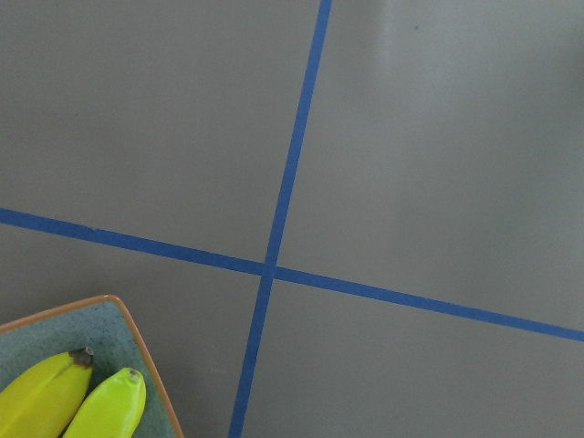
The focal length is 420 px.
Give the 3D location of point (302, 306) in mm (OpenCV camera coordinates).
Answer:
(8, 70, 347)

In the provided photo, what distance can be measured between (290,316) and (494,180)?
0.24m

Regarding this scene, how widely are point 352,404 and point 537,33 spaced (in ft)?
1.35

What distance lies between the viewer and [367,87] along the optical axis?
376mm

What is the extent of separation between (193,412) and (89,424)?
0.10m

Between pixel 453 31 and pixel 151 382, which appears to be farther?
pixel 453 31

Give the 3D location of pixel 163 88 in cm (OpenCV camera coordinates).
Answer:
(-9.9, -10.2, 32.7)

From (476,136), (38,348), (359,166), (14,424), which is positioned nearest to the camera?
(14,424)

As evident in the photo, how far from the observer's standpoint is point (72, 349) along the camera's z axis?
253mm

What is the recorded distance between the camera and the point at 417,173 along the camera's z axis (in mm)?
385

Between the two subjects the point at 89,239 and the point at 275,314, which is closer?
the point at 89,239

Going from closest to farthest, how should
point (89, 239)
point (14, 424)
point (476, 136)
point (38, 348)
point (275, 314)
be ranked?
point (14, 424) < point (38, 348) < point (89, 239) < point (275, 314) < point (476, 136)

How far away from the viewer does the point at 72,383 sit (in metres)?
0.23

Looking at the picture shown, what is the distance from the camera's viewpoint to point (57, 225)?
11.82 inches

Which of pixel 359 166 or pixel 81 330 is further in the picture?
pixel 359 166

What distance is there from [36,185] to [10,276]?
6.5 centimetres

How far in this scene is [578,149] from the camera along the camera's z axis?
1.450 feet

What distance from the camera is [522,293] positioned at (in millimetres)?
409

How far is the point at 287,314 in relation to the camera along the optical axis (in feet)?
1.12

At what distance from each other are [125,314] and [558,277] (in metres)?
0.41

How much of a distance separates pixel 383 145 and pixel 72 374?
0.29m

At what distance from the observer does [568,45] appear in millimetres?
448

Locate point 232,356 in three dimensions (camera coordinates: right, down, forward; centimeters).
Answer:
(-4.6, 10.5, 32.8)
